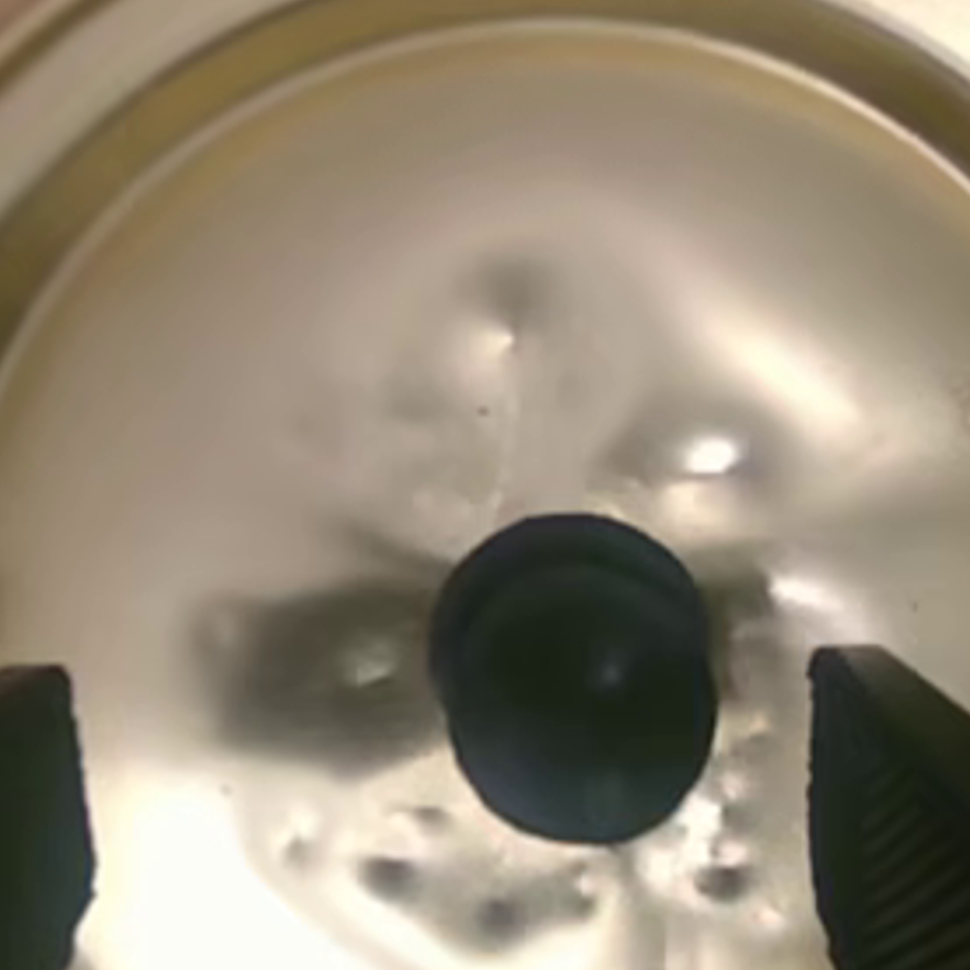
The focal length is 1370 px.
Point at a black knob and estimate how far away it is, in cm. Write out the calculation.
Location: (562, 716)
Edges: (556, 514), (589, 842)
Size in the image = √((589 - 556)² + (842 - 514)²) = 330 px
Real size ≈ 3.1 cm
Distance from the camera = focal length · real size / size in the image = 1370 · 3.1 / 330 = 12.9 cm
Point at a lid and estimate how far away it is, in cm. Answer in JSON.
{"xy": [467, 183], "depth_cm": 14.1}
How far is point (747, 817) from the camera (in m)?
0.139
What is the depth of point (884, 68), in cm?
14.4
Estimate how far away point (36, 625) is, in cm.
14.0
